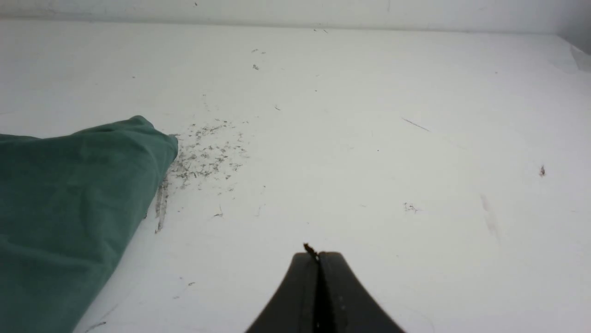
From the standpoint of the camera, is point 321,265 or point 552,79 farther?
point 552,79

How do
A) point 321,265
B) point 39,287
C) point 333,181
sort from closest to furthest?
point 321,265 → point 39,287 → point 333,181

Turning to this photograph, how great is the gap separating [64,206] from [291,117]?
0.265 m

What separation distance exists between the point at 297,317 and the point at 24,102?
1.810ft

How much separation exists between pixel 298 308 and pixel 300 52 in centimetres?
60.6

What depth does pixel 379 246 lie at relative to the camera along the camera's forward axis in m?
0.333

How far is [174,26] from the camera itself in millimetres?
730

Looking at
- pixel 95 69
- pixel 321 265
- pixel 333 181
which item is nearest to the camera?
pixel 321 265

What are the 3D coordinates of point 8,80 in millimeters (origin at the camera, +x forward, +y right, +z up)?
(552, -390, 123)

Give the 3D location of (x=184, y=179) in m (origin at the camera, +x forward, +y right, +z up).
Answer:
(0.395, -0.113, -0.006)

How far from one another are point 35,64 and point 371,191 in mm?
513

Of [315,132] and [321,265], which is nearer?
[321,265]

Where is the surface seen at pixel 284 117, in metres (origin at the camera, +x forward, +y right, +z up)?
(0.491, -0.023, 0.066)

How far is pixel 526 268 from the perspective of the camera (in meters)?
0.319

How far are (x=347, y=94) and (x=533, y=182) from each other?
0.242 meters

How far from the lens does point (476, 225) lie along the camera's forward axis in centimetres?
35.4

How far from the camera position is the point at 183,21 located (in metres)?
0.739

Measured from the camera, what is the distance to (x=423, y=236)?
343mm

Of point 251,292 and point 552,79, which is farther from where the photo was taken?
point 552,79

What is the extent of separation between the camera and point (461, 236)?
343 millimetres

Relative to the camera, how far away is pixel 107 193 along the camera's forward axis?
309 millimetres

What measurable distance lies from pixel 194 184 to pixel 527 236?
0.958ft

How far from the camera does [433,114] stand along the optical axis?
506 mm
